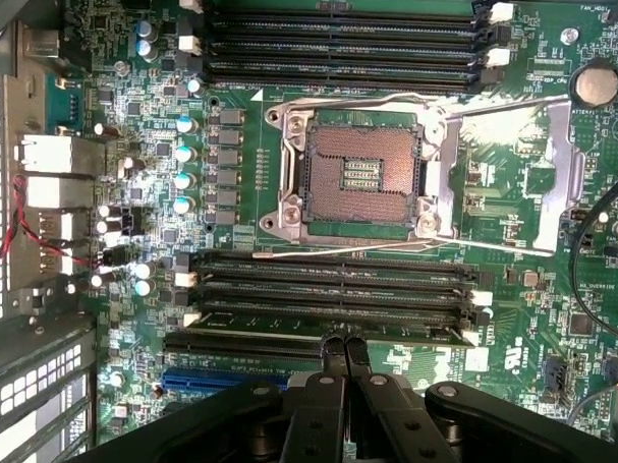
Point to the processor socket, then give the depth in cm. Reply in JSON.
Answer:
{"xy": [356, 172], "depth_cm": 20.7}

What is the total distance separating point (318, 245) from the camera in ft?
0.695

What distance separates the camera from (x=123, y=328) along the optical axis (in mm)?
225

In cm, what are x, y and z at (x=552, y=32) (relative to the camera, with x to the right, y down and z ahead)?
(12.1, -10.0, 19.6)

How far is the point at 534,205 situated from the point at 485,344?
0.256 feet

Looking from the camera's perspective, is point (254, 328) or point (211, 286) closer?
point (254, 328)

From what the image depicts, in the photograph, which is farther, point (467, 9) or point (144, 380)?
point (144, 380)

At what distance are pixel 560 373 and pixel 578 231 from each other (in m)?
0.077

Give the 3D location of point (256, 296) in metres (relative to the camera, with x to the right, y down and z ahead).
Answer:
(-0.028, 0.035, 0.214)

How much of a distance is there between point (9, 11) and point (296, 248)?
159 mm

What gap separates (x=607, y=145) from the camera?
199 millimetres

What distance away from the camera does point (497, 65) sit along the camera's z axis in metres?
0.186

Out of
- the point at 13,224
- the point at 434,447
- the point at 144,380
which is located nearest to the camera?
the point at 434,447

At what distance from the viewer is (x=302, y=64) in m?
0.204

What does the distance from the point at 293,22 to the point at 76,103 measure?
0.121 metres

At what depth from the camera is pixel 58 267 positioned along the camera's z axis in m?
0.207

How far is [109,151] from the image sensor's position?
0.217m

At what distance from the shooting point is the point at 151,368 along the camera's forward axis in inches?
8.88
